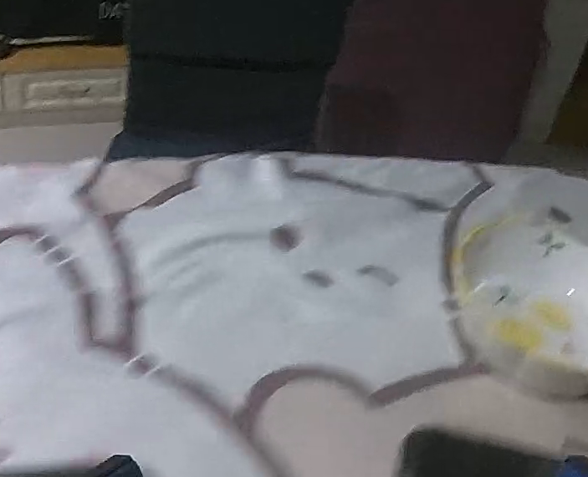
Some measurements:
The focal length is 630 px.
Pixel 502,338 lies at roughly 37.0 cm from the camera.
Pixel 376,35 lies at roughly 180.1 cm from the camera.
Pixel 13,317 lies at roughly 37.0 cm from the camera.
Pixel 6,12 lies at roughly 179.8 cm from the camera.
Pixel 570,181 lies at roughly 62.1 cm from the camera.
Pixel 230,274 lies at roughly 43.3 cm from the camera.
